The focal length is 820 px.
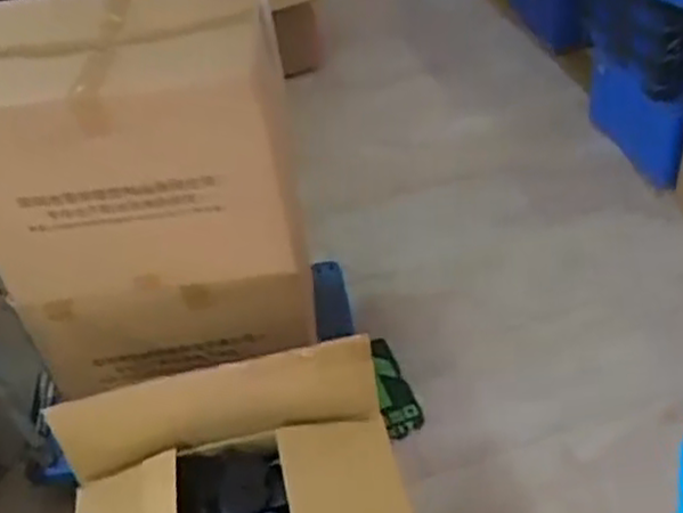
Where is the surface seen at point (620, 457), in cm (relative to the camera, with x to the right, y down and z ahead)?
(59.3, 42.5, 176.4)

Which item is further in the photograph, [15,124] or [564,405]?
[564,405]

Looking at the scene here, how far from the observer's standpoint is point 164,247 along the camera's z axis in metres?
1.385

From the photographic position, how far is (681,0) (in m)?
2.087

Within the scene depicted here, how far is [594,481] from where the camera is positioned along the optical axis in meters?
1.724

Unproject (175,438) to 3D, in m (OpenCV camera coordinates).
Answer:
(-0.261, 0.284, 1.309)

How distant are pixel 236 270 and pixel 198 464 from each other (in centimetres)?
34.1

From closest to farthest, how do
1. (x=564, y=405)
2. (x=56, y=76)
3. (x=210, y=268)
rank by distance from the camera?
(x=56, y=76) → (x=210, y=268) → (x=564, y=405)

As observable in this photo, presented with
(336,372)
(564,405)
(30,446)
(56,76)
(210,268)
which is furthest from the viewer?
(564,405)

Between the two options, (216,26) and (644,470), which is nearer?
(216,26)

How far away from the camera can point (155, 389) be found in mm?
1231

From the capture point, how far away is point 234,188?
1.321 meters

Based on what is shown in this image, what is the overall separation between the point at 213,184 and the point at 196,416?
362 millimetres

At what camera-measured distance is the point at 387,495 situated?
1.558 m

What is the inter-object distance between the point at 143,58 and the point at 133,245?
36.5 cm

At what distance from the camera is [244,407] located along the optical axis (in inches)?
51.29

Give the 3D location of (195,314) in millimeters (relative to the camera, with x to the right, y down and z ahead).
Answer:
(-270, 105, 1524)

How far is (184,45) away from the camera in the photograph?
44.73 inches

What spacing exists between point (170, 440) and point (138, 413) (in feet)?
0.275

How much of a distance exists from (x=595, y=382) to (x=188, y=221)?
3.786 ft

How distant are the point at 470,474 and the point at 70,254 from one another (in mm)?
944

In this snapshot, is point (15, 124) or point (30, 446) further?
point (30, 446)

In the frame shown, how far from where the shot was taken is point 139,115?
1.192m
